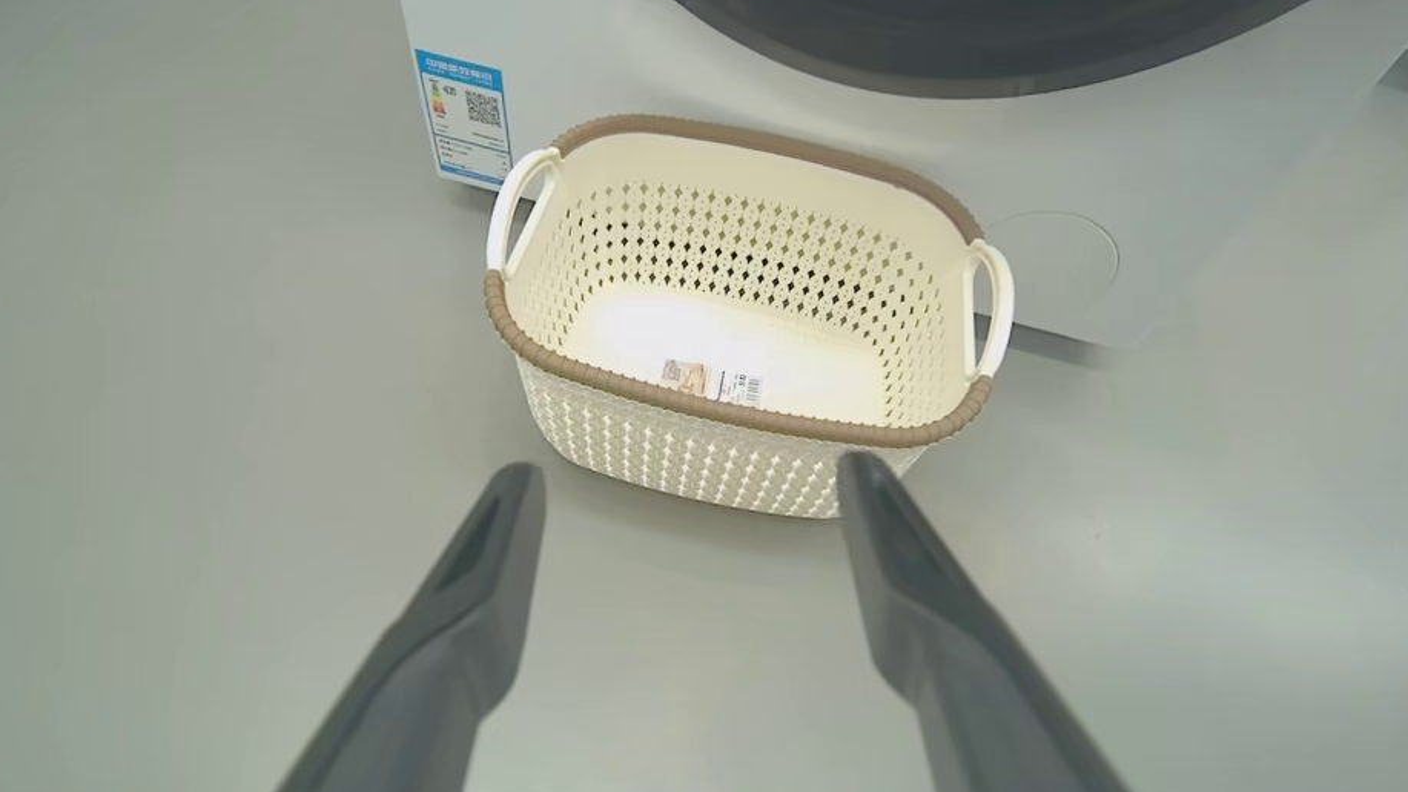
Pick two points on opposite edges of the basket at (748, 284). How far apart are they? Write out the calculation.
Actual size ≈ 24.0 cm
Opposite edges: (702, 501), (781, 135)
Size in the image = sqrt((781 - 702)^2 + (501 - 135)^2) = 374 px
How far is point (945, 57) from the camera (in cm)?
38.4
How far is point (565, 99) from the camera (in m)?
0.508
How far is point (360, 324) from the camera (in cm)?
53.7
